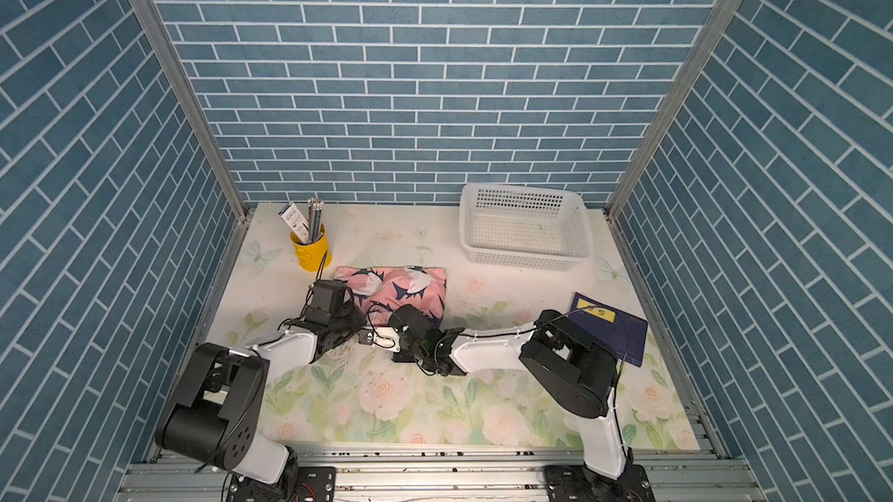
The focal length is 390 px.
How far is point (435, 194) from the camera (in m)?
1.22
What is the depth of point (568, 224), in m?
1.15
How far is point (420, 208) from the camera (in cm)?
125.0
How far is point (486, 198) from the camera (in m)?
1.18
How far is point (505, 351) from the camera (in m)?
0.57
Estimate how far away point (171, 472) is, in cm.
77.9
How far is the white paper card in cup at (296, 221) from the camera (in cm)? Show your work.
Physical size ~ 10.9 cm
Opposite edges: (283, 205), (308, 237)
Size in the image = sqrt((308 - 283)**2 + (237 - 205)**2) = 41 px
Distance from the camera = focal length * physical size / size in the image = 390 * 10.9 / 41 = 103.7 cm
